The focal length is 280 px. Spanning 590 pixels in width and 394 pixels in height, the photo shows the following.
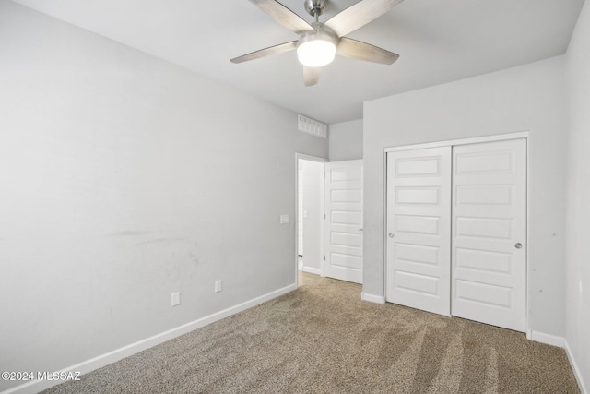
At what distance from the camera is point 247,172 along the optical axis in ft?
11.6

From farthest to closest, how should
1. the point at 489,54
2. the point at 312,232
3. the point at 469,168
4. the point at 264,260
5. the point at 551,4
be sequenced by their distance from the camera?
the point at 312,232
the point at 264,260
the point at 469,168
the point at 489,54
the point at 551,4

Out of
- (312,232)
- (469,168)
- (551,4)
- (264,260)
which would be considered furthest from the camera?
(312,232)

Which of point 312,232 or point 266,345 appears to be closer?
point 266,345

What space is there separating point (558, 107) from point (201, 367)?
13.0ft

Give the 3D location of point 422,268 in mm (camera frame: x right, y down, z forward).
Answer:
(1575, 875, 3445)

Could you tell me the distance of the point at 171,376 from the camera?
2189mm

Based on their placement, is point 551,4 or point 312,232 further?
point 312,232

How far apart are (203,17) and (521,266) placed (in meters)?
3.69

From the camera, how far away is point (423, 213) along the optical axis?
3.43m

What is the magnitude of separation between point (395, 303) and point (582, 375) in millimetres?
1820

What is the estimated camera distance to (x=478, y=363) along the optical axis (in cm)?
234

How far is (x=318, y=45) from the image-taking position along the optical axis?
1.75 meters

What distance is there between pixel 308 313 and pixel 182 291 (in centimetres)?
147

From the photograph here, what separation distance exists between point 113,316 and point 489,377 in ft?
10.0

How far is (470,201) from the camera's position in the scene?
10.2 feet

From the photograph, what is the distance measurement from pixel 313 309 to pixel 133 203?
2.36 metres

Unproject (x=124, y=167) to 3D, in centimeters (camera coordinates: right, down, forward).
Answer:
(-148, -26, 244)

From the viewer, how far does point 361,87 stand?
333 cm

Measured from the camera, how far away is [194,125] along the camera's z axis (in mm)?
2959

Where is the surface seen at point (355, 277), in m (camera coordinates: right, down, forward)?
(0.99, 1.31, 4.56)

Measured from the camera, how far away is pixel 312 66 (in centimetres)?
203

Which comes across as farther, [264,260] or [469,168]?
[264,260]
